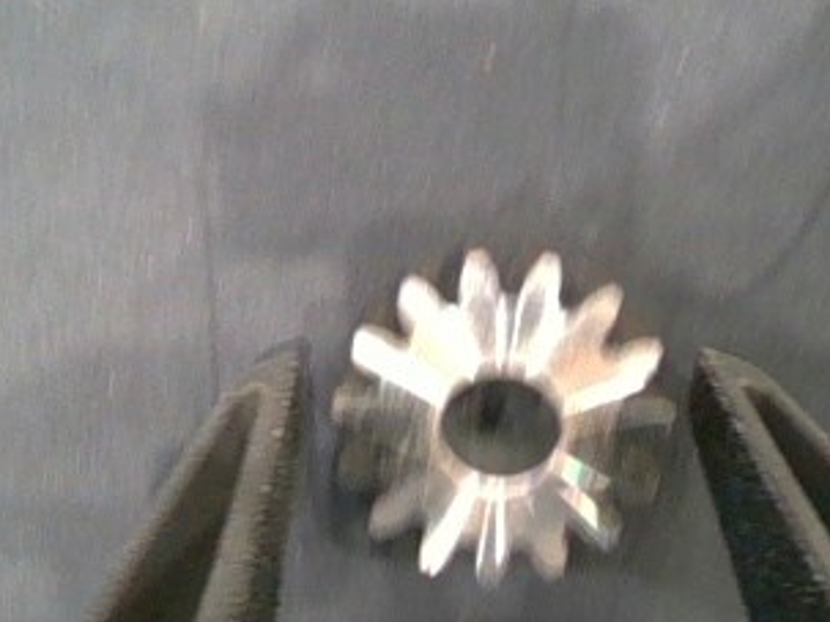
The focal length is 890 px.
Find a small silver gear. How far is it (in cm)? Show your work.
Location: (467, 445)
Edges: (463, 273), (559, 573)
Apparent size = sqrt((559 - 463)**2 + (573 - 273)**2) = 315 px
True size ~ 4.2 cm
Distance = focal length * true size / apparent size = 890 * 4.2 / 315 = 11.9 cm
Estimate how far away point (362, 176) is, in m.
0.13
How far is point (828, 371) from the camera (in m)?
0.13
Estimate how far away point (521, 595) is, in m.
0.14
